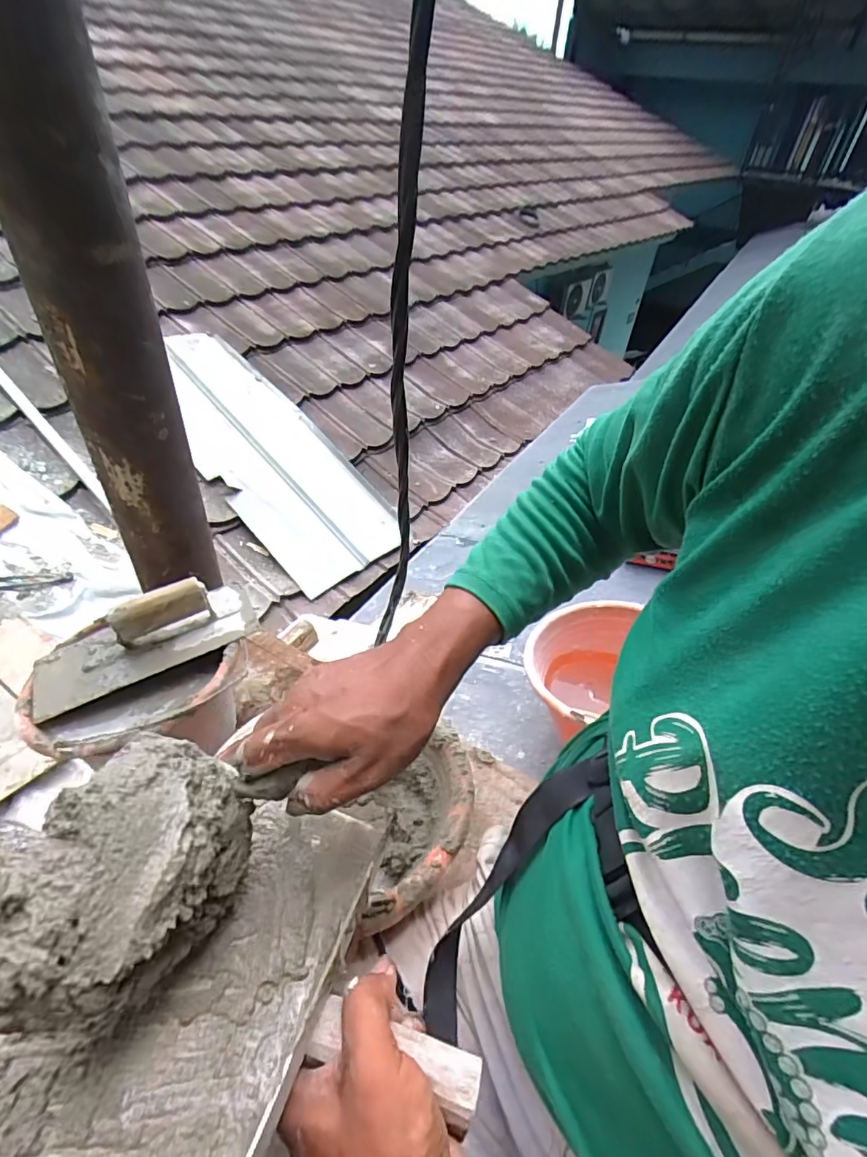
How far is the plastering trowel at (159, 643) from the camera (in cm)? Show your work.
Edge pixels: (30, 696), (248, 603)
Actual size ≈ 29.0 cm
Size in the image = √((248 − 30)² + (696 − 603)²) = 237 px
Focal length ≈ 530 px
Distance from the camera = focal length × actual size / size in the image = 530 × 29.0 / 237 = 64.9 cm
